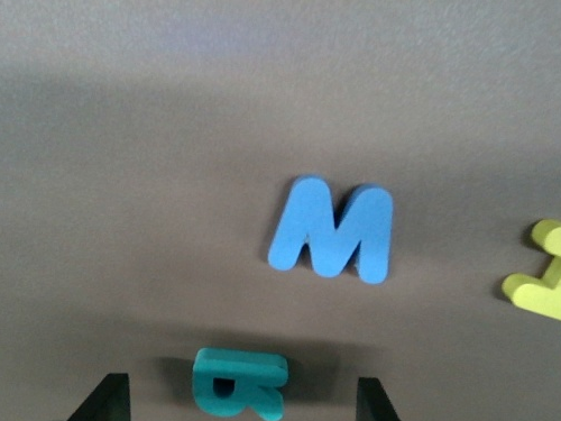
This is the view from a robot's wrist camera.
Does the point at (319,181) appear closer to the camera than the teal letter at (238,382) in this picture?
Yes.
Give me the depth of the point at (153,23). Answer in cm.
12.5 cm or so.
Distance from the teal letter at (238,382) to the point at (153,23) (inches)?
approx 4.7 in
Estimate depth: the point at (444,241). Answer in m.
Its depth is about 0.144 m.
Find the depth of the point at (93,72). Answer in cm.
Close to 12.9 cm.
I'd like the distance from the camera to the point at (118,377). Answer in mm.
Close to 142 mm.
